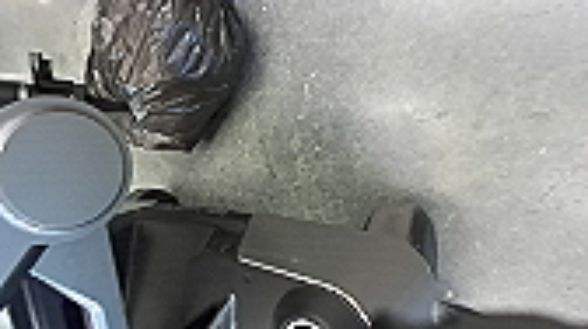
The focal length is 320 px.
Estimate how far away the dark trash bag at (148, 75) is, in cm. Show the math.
True span ~ 24.4 cm
Endpoints: (89, 75), (239, 75)
Apparent span = 239 - 89 = 150 px
Distance = focal length * true span / apparent span = 320 * 24.4 / 150 = 52.1 cm
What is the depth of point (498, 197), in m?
0.416
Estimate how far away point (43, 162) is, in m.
0.250
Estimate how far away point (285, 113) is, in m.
0.583
